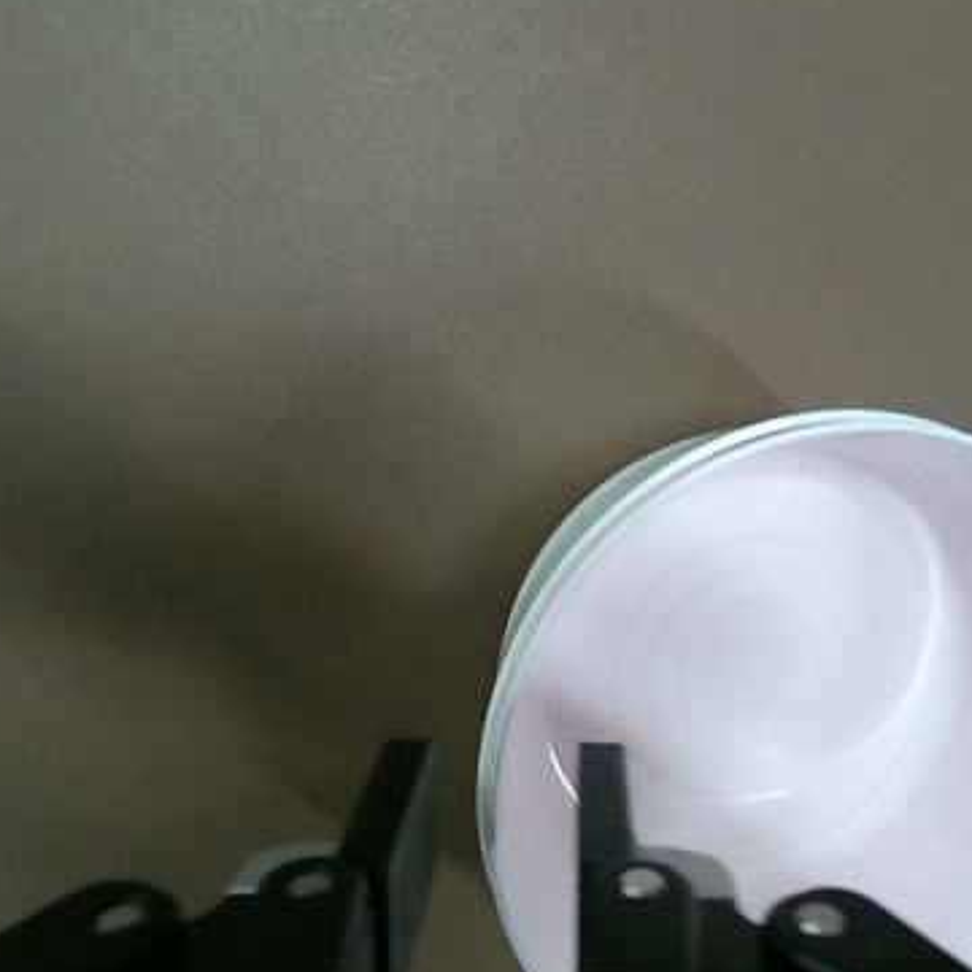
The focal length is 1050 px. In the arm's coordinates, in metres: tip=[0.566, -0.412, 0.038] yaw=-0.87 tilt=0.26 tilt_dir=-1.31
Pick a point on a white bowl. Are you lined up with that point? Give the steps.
White bowl: pixel (525, 641)
Where the gripper would land: (504, 804)
Error right in the picture ≈ 0.004 m
Error up in the picture ≈ 0.028 m
Picture right, in the arm's axes = (cos(yaw), sin(yaw)) = (cos(-0.87), sin(-0.87)) = (0.645, -0.764)
Picture up, in the arm's axes = (-sin(yaw), cos(yaw)) = (0.764, 0.645)
Move = error right × picture right + error up × picture up = 0.004 × (0.645, -0.764) + 0.028 × (0.764, 0.645) = (0.024, 0.015) m
Target = tip + move = (0.566, -0.412) + (0.024, 0.015) = (0.590, -0.397) m
Distance to move = √(0.024² + 0.015²) = 0.028 m
Lined up (within 0.02 m)? 0.028 ≥ 0.02, so no
